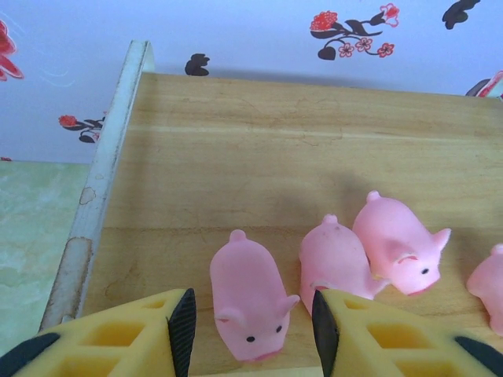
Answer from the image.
(1) What side-to-side motion aligns the claw with the small rounded pink plastic pig at pixel (484, 284)? Don't use digits.
Solution: right one hundred nine millimetres
(2) How far forward is the white metal frame rail, measured from the fingertips along where the gripper points? Don't use digits.
Solution: eight millimetres
(3) fingertips to the pink pig toy at pixel (252, 304), forward component along the approach axis only? Don't use digits.
Solution: nine millimetres
(4) How far ahead along the tool axis is the small rounded pink plastic pig at pixel (484, 284) from the TCP? Don't use digits.
Solution: thirty-eight millimetres
